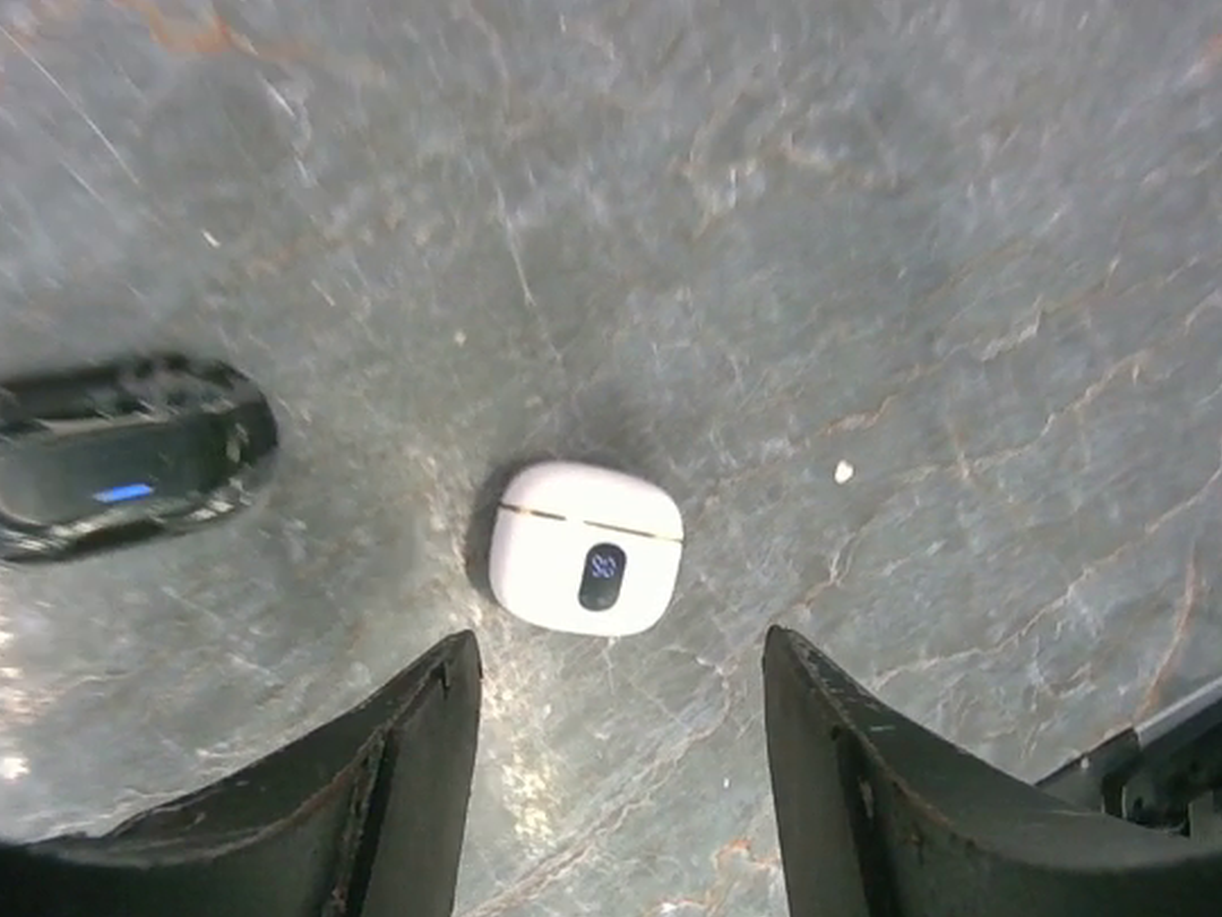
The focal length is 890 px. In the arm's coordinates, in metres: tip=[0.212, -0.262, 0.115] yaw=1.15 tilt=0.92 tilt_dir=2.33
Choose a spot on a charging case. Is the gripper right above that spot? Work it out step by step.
Charging case: pixel (587, 535)
Spot straight below the gripper: (457, 595)
Error right in the picture ≈ 0.028 m
Error up in the picture ≈ 0.017 m
Picture right, in the arm's axes = (cos(yaw), sin(yaw)) = (cos(1.15), sin(1.15)) = (0.408, 0.913)
Picture up, in the arm's axes = (-sin(yaw), cos(yaw)) = (-0.913, 0.408)
Move = error right · picture right + error up · picture up = 0.028 · (0.408, 0.913) + 0.017 · (-0.913, 0.408) = (-0.004, 0.033) m
Target = tip + move = (0.212, -0.262) + (-0.004, 0.033) = (0.208, -0.229) m
Distance to move = √((-0.004)² + 0.033²) = 0.033 m
Lined up (within 0.02 m)? 0.033 ≥ 0.02, so no
